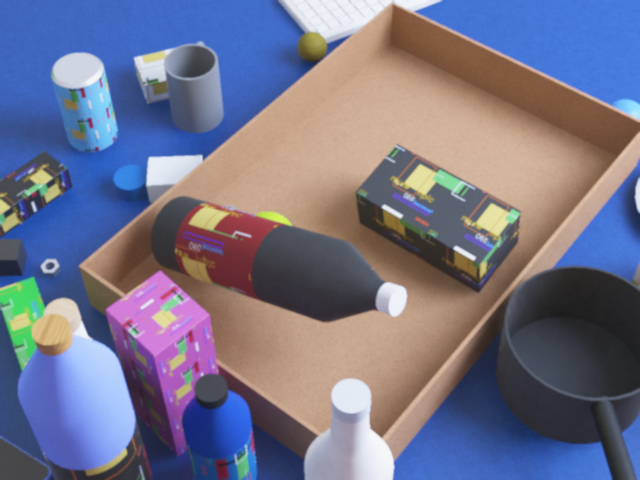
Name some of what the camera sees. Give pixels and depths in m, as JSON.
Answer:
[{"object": "box", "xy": [438, 217], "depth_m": 1.201}, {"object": "pot", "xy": [574, 356], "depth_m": 1.163}]

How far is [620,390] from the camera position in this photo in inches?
44.69

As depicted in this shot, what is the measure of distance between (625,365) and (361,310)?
329 millimetres

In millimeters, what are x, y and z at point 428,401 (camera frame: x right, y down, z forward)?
(114, 169, 1080)

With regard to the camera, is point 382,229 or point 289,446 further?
point 382,229

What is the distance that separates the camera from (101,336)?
1189 mm

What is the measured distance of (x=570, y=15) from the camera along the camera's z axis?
1550mm

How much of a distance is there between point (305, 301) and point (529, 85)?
0.522 m

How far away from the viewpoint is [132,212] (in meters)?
1.308

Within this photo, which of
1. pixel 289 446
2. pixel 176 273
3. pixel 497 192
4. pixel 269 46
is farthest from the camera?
pixel 269 46

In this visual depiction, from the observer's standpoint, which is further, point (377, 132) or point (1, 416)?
point (377, 132)

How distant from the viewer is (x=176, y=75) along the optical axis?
1.390 meters

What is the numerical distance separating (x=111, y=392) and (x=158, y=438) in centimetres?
25.3

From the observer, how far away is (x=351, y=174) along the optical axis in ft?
4.408

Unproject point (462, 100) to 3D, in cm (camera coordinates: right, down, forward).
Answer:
(19.8, -19.3, 143.0)

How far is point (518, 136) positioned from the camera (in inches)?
54.54

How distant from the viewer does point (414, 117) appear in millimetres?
1410

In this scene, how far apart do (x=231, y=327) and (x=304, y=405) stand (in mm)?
134
